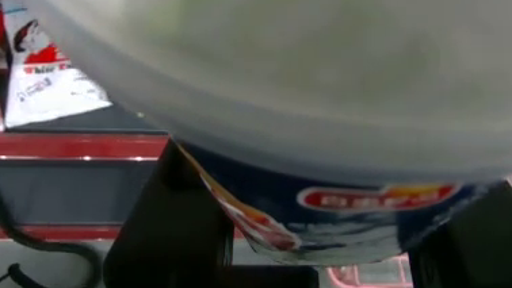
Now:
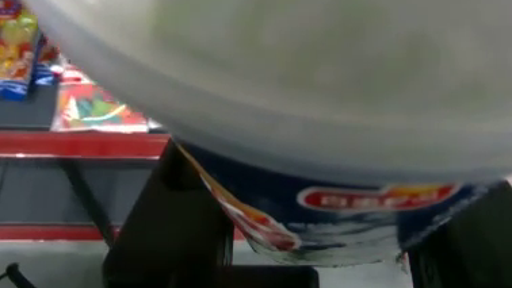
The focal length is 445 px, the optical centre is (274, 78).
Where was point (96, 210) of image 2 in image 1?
[3, 210]
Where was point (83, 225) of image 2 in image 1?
out of view
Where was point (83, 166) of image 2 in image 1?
out of view
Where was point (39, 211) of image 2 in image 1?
out of view
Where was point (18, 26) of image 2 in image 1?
out of view
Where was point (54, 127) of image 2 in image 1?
out of view
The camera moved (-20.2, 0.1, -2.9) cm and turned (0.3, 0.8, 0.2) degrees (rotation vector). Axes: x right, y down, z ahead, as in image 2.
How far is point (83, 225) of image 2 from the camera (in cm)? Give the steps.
Same point in image 1: out of view, so can't triangulate
Depth ≈ 93.0 cm
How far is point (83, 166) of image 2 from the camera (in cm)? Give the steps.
Same point in image 1: out of view, so can't triangulate
Depth ≈ 97.6 cm
